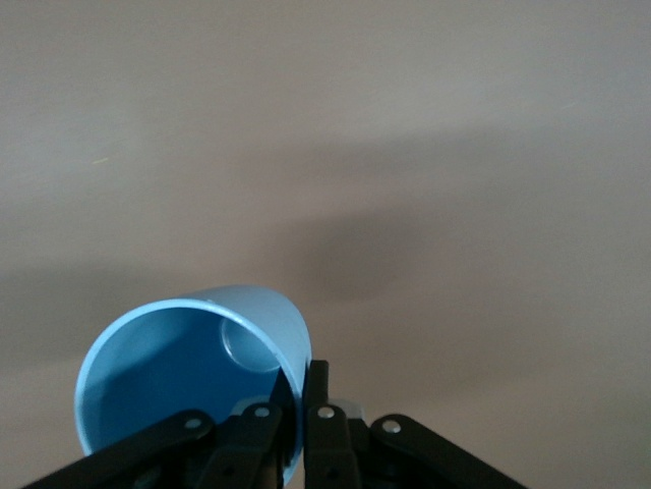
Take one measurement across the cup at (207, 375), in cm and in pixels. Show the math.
Actual size ≈ 7.4 cm
Edges: (84, 358), (303, 389)
Apparent size = √((303 - 84)² + (389 - 358)²) = 221 px
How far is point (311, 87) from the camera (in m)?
0.331
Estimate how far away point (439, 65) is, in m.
0.354
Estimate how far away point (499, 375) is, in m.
0.450
